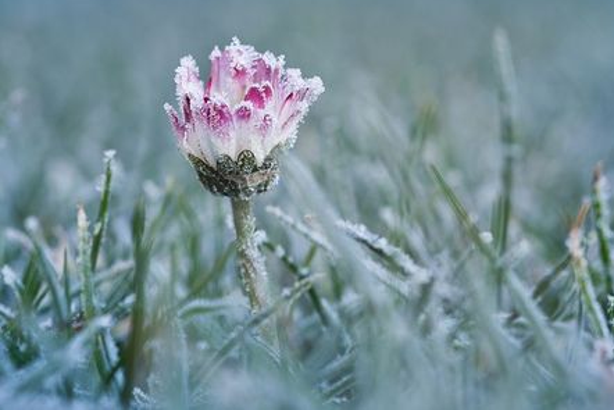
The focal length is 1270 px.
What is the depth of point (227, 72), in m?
0.15
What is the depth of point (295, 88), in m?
0.14
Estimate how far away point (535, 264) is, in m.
0.19
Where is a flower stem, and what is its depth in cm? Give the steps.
Location: (249, 255)
Endpoints: (239, 199), (259, 312)
Size in the image = sqrt((259 - 239)^2 + (312 - 199)^2) = 115 px
Real size ≈ 1.3 cm
Distance from the camera = focal length * real size / size in the image = 1270 * 1.3 / 115 = 14.4 cm
